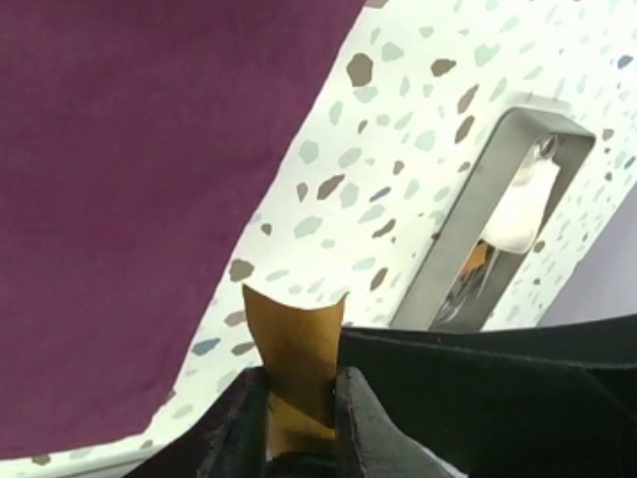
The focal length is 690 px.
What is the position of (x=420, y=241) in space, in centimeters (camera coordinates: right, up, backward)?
(7.2, -0.2, -48.9)

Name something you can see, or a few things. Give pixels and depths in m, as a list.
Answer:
- small orange-brown strip [296, 342]: 0.135 m

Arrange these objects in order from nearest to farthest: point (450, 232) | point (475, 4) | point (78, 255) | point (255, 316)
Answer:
point (255, 316)
point (78, 255)
point (475, 4)
point (450, 232)

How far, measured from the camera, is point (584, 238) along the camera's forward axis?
673 millimetres

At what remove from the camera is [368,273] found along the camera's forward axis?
1.549ft

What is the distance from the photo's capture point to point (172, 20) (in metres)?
0.272

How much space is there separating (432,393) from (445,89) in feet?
0.857

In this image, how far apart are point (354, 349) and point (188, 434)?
0.075 meters

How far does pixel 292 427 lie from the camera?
0.148 m

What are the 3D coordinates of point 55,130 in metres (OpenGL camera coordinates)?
(-0.101, 0.042, -0.269)

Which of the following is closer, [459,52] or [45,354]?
[45,354]

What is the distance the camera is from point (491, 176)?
46.3 centimetres

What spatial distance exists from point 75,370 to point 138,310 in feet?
0.145

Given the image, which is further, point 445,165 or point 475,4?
point 445,165

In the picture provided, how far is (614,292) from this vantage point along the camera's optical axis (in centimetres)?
70.7

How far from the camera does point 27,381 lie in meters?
0.338

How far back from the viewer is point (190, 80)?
0.957ft

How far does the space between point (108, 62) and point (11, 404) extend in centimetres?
18.0
